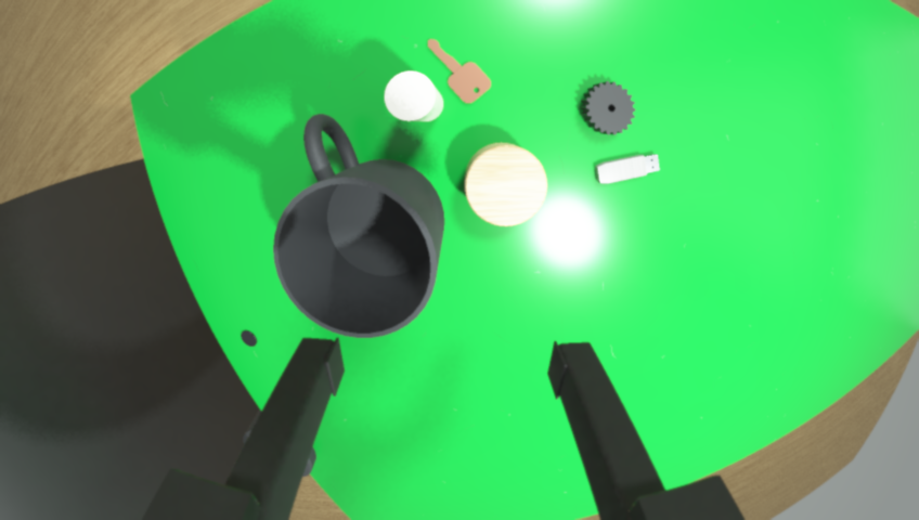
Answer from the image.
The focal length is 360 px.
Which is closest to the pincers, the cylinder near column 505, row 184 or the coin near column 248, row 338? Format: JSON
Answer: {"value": "cylinder"}
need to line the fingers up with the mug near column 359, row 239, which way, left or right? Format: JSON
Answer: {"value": "left"}
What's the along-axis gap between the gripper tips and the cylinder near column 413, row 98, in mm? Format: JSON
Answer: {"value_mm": 72}
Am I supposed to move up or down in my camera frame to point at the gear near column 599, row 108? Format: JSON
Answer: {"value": "up"}
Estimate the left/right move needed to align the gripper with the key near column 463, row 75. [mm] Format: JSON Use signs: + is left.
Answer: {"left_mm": -10}
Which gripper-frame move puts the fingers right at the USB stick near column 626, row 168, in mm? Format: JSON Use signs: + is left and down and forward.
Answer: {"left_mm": -125, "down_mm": -50, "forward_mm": 133}
